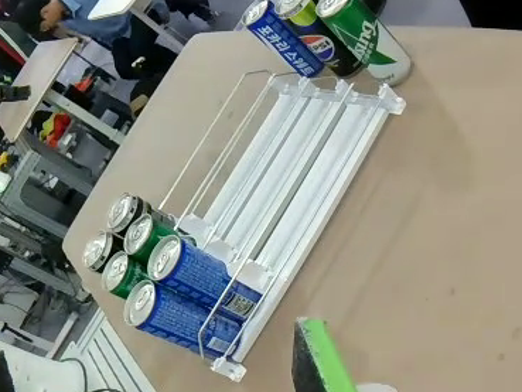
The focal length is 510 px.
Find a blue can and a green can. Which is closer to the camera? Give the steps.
Blue can: at (259, 19), depth ≈ 66.7 cm
Green can: at (123, 271), depth ≈ 58.7 cm
Compare the depths: 58.7 < 66.7
Closer: green can
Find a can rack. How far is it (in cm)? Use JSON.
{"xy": [262, 224], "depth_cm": 65.1}
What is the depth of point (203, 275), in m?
0.532
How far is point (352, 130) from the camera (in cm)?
60.5
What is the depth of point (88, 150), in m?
4.074
